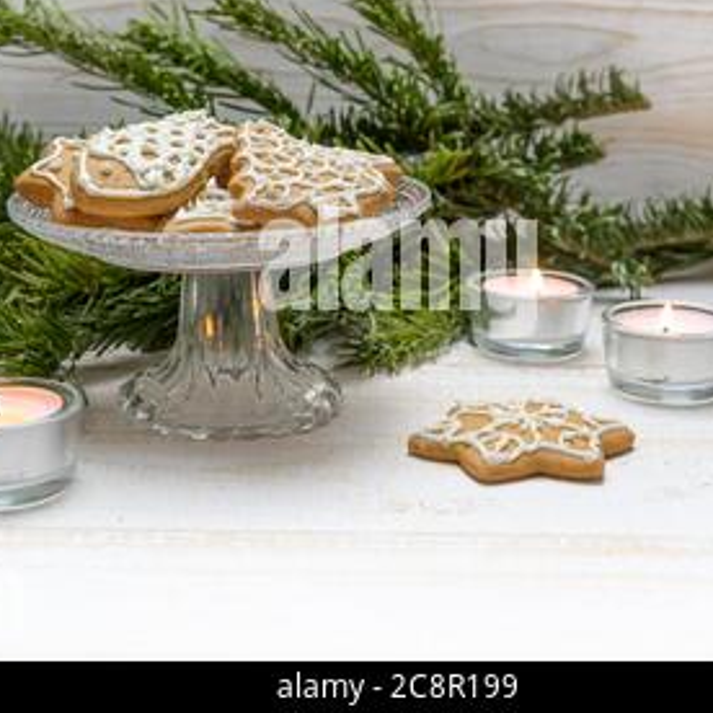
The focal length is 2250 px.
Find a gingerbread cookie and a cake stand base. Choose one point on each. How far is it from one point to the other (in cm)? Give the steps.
Gingerbread cookie: at (523, 443), depth ≈ 74.6 cm
Cake stand base: at (231, 370), depth ≈ 79.6 cm
Difference in the image plane ≈ 10.3 cm
Depth difference = 79.6 − 74.6 = 5.0 cm
Total distance = √(difference in the image plane² + depth difference²) = √(10.3² + 5.0²) = 11.4 cm
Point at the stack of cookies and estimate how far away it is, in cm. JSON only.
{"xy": [205, 176], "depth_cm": 75.9}
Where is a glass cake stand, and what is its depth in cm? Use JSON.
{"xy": [226, 319], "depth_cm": 79.5}
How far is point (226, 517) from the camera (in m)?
0.711
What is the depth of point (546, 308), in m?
0.869
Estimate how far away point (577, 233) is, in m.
0.935
